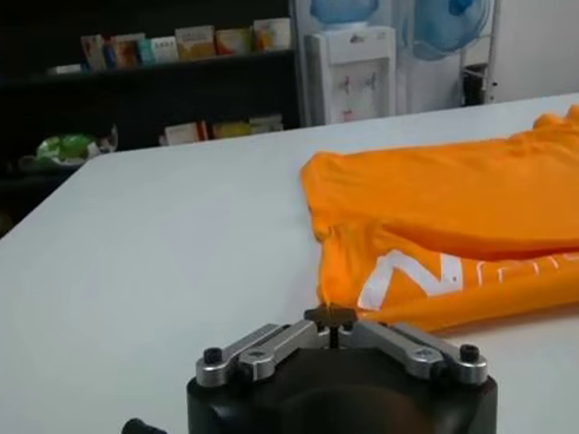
**The shirt near (495, 211) closer than 26 inches to the lens? Yes or no?**
Yes.

**Depth-wise, which is further back, pixel (553, 73) or pixel (40, 360)?**
Pixel (553, 73).

**Quick check: how far is the shirt near (495, 211) from pixel (40, 360)?**
14.1 inches.

**Say the depth of pixel (521, 333).**
8.4 inches.

**Pixel (15, 407) — depth?**
8.5 inches.

